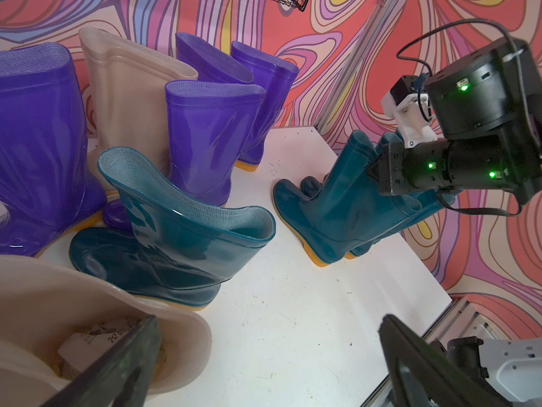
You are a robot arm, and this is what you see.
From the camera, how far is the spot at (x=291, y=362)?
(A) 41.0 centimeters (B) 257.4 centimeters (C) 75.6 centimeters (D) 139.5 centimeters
(A)
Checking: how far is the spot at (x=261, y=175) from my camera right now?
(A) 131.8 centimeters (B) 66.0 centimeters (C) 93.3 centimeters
(B)
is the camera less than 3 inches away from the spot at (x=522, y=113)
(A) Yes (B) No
(B)
